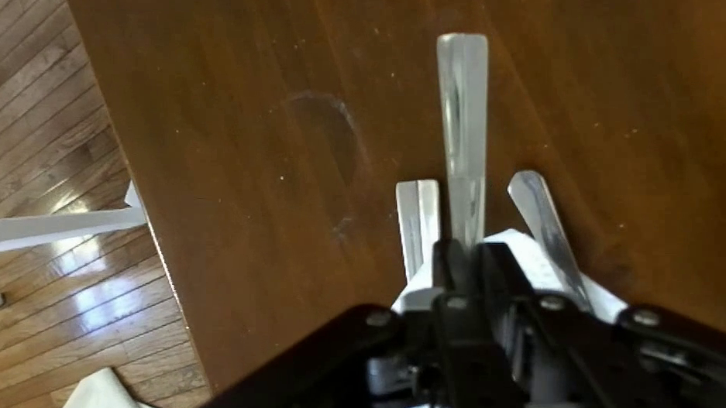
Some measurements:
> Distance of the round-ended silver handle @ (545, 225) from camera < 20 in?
yes
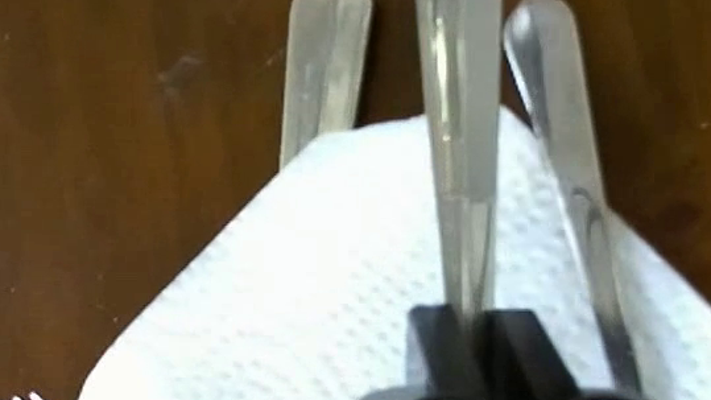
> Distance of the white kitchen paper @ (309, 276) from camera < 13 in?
yes
